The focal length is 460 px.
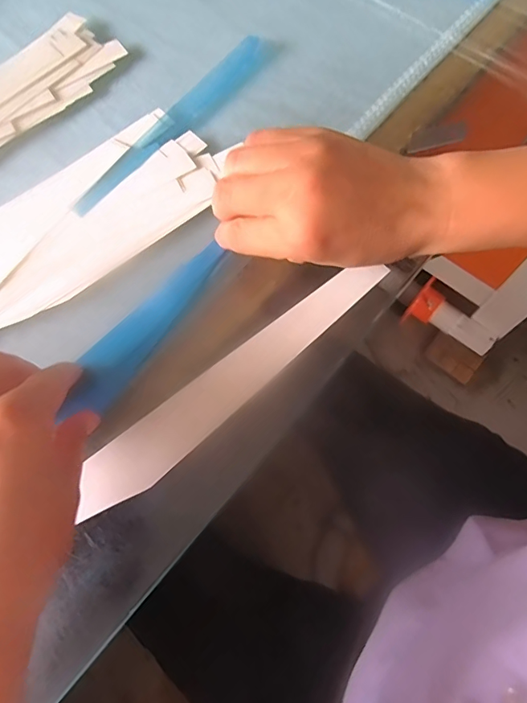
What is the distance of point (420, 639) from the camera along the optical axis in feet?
1.118

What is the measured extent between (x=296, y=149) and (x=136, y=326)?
144mm

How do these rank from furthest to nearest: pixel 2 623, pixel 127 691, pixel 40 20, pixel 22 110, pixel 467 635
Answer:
pixel 127 691
pixel 40 20
pixel 22 110
pixel 467 635
pixel 2 623

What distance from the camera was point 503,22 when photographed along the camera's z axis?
0.543m

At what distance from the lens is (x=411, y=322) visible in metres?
1.087

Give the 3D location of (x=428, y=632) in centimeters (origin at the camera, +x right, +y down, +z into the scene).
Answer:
(12.0, 20.4, 33.5)

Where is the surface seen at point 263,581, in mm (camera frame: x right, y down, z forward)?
(0, 269, 538)

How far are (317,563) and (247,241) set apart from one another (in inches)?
34.99

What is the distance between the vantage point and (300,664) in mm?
491

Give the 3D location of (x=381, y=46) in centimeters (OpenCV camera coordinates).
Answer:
(9.8, -25.2, 38.1)

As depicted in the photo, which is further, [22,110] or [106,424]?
[22,110]

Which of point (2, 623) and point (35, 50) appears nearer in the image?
point (2, 623)

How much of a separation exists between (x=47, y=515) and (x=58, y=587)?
73mm

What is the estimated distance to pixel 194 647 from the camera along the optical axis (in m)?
0.492

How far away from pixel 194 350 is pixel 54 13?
0.361 metres

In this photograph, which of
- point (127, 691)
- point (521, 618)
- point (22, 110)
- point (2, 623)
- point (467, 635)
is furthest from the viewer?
point (127, 691)

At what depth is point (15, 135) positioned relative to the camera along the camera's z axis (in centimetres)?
35.7

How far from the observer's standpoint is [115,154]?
34.0 cm

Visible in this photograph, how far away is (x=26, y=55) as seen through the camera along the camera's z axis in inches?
14.74

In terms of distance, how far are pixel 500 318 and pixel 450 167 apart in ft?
2.860

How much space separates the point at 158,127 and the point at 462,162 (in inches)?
8.80

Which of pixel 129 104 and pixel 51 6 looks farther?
pixel 51 6

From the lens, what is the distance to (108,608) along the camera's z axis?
0.786 ft
